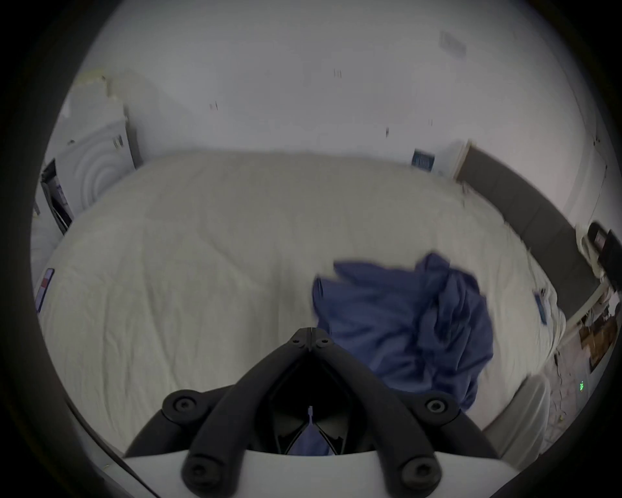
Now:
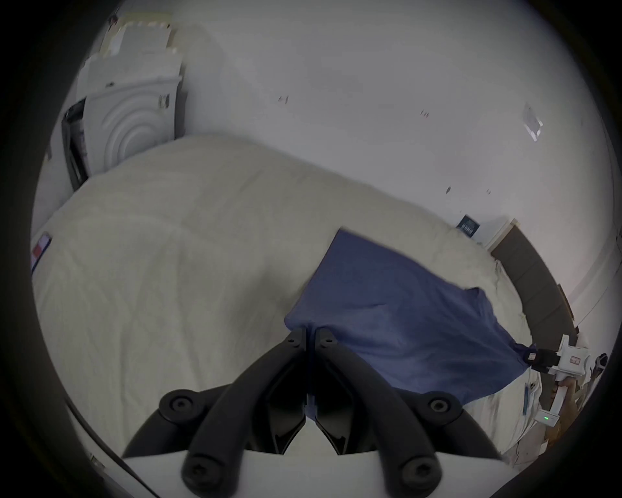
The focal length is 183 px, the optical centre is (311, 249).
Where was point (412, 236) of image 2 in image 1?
[349, 176]
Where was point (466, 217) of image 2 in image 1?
[416, 152]
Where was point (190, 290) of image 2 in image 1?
[152, 250]
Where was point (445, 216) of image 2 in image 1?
[396, 156]
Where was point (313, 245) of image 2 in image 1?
[243, 200]
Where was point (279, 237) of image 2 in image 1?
[215, 202]
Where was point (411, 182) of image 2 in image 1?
[348, 135]
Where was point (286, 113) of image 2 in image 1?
[219, 116]
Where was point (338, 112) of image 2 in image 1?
[262, 99]
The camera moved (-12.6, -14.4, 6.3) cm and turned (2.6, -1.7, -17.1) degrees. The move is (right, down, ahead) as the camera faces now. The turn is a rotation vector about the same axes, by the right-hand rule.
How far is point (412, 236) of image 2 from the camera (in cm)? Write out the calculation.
In image 1: (349, 176)
Lens distortion: too large to triangulate
Depth by eye ≈ 58.8 cm
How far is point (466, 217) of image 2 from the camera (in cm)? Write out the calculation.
In image 1: (416, 152)
Lens distortion: too large to triangulate
Depth by eye ≈ 87.0 cm
